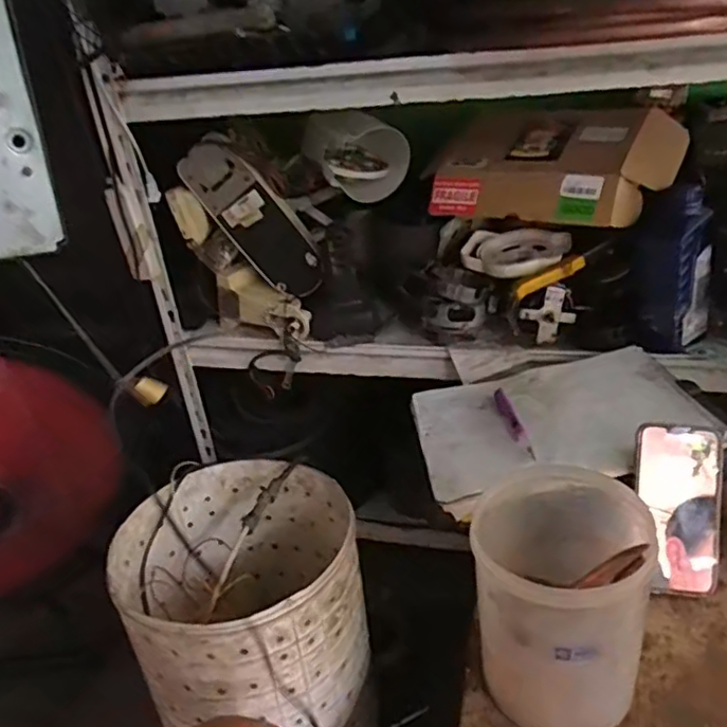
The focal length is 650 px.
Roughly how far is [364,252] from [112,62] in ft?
1.59

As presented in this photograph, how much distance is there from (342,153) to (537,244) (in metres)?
0.35

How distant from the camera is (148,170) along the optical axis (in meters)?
0.92

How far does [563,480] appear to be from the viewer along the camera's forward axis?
1.832 ft

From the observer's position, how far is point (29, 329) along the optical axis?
1.11 meters

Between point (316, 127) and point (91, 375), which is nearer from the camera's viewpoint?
point (91, 375)

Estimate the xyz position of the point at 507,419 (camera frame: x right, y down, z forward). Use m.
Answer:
(0.169, 0.066, 0.755)

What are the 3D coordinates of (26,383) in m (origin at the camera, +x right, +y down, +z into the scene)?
(-0.452, 0.027, 0.879)

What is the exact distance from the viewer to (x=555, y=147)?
0.91m

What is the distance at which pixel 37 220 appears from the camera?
564 millimetres

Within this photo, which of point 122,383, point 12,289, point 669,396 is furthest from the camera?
point 12,289

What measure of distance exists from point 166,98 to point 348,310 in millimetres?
384

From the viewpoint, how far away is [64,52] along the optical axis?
2.579 feet

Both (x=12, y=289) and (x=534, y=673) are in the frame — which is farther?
(x=12, y=289)

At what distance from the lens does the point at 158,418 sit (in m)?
1.10

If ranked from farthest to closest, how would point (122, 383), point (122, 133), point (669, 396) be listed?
point (122, 133) → point (669, 396) → point (122, 383)

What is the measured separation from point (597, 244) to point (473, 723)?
0.65 metres

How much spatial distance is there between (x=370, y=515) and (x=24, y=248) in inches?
28.71

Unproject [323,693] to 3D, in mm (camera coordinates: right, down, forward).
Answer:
(-41, 337, 657)

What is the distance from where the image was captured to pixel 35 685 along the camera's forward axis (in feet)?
3.58

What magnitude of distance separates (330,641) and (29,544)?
0.61 metres

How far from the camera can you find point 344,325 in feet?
3.36
